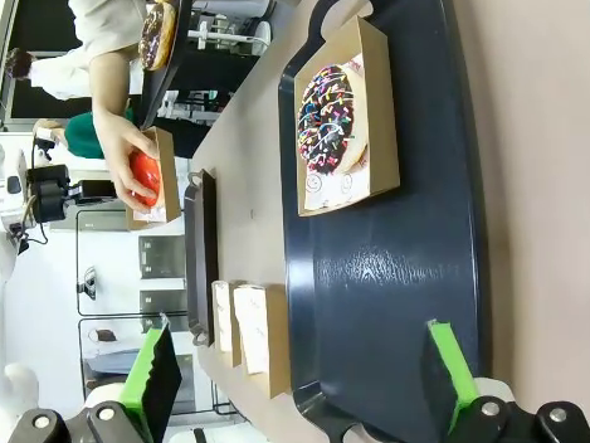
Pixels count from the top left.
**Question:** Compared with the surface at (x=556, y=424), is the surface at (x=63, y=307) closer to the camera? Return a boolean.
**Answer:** false

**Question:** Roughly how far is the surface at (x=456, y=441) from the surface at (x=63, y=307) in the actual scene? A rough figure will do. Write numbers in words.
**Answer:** four hundred thirty-six centimetres

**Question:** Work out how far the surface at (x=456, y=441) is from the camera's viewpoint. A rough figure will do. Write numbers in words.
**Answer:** eight centimetres

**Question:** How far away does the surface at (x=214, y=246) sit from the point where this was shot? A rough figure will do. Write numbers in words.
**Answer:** ninety-four centimetres

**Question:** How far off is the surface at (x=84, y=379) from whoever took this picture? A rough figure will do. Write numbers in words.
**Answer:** three hundred seventy-five centimetres

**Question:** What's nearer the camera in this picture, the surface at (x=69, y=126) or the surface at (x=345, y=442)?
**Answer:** the surface at (x=345, y=442)

